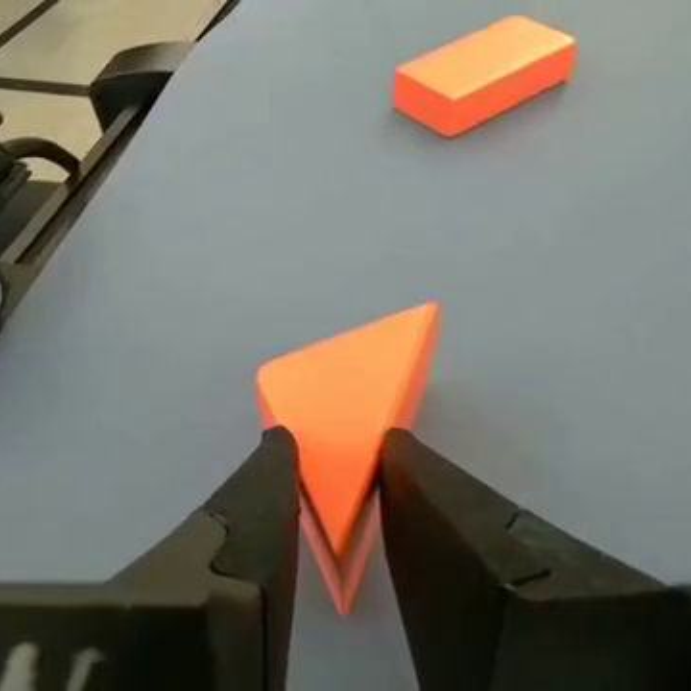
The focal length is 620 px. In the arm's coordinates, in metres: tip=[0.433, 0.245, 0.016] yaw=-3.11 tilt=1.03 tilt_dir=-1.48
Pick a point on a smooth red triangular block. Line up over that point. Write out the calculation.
Smooth red triangular block: at (352, 400)
Going straight down, the gripper lands at: (336, 453)
Gap right in the image ≈ 0.003 m
Gap up in the image ≈ 0.006 m
Image right, in the arm's axes = (cos(yaw), sin(yaw)) = (cos(-3.11), sin(-3.11)) = (-1.000, -0.032)
Image up, in the arm's axes = (-sin(yaw), cos(yaw)) = (0.032, -1.000)
Move = gap right × image right + gap up × image up = 0.003 × (-1.000, -0.032) + 0.006 × (0.032, -1.000) = (-0.003, -0.006) m
Goal = tip + move = (0.433, 0.245) + (-0.003, -0.006) = (0.430, 0.239) m
Length of the move = √((-0.003)² + (-0.006)²) = 0.007 m
Lined up before moving (within 0.02 m)? 0.007 < 0.02, so yes
